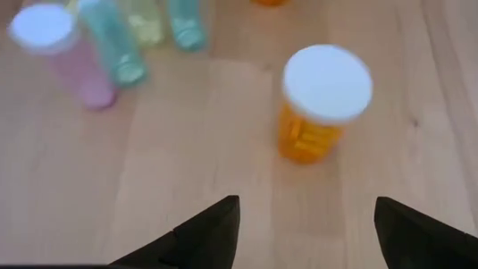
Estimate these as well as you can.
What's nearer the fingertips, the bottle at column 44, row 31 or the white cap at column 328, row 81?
The white cap
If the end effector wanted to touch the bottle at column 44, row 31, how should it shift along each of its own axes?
125 mm left / 68 mm up / 55 mm forward
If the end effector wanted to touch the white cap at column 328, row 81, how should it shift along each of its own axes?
14 mm right / 44 mm up / 56 mm forward
